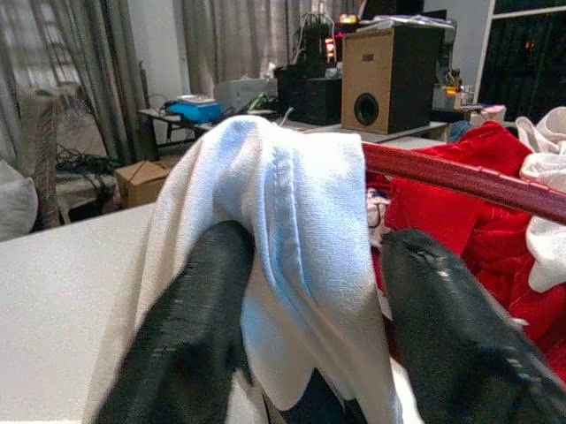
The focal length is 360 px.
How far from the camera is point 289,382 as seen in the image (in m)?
0.11

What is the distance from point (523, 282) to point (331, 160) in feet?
0.94

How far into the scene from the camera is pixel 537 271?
0.29 m

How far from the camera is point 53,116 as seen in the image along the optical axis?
3.962ft

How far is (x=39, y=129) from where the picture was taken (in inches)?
46.84

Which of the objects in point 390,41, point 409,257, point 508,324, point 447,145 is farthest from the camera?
point 390,41

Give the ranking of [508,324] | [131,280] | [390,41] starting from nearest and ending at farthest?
[508,324], [131,280], [390,41]

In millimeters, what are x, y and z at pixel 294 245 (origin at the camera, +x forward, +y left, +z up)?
(88, -2, -8)

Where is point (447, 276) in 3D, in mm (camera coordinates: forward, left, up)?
(72, -33, -13)

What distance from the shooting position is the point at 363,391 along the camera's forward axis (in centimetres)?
9.7

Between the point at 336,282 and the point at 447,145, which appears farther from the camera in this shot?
the point at 447,145

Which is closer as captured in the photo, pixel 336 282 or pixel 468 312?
pixel 468 312

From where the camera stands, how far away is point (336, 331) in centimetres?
9.1

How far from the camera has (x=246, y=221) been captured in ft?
0.31

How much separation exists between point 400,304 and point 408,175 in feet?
0.12

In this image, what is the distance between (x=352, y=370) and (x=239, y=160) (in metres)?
0.06

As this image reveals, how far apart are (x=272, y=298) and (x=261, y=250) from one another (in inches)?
0.56

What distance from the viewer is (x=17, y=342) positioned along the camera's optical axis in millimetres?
374

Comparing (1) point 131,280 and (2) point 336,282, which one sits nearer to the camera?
(2) point 336,282

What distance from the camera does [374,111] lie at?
4.061 feet

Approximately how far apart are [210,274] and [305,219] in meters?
0.03

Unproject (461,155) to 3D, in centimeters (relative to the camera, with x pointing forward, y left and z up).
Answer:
(42.2, -20.9, 6.6)

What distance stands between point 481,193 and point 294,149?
0.168 feet
